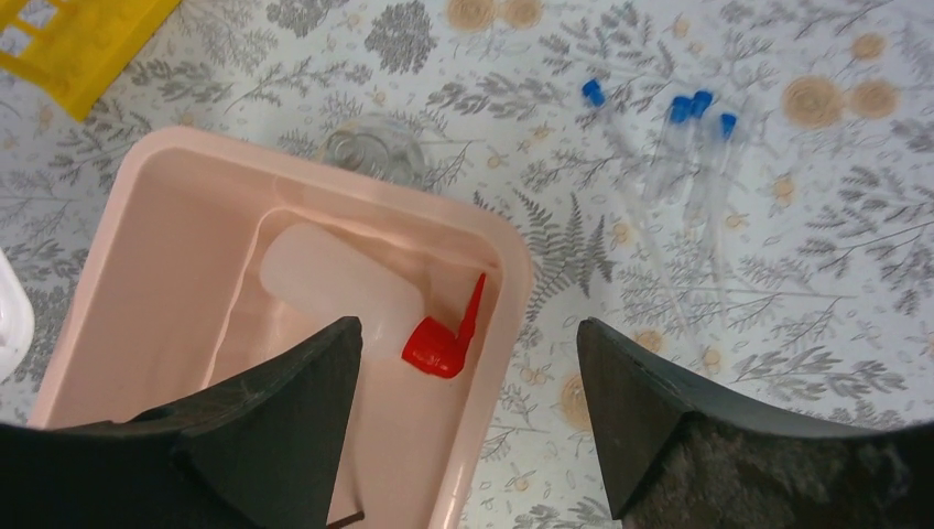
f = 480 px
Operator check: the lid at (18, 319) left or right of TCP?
Left
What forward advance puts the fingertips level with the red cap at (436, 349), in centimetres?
7.9 cm
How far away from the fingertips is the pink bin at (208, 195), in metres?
0.216 m
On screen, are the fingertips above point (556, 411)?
Yes
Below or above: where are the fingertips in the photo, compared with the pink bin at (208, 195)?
Below
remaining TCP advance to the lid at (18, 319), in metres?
0.034 m
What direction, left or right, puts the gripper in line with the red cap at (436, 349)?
Left
